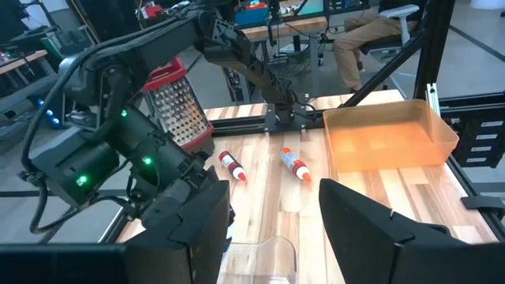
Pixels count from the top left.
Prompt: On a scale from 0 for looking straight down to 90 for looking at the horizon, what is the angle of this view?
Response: about 55 deg

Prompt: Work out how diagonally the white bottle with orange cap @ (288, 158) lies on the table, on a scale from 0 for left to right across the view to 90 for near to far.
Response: about 67 deg

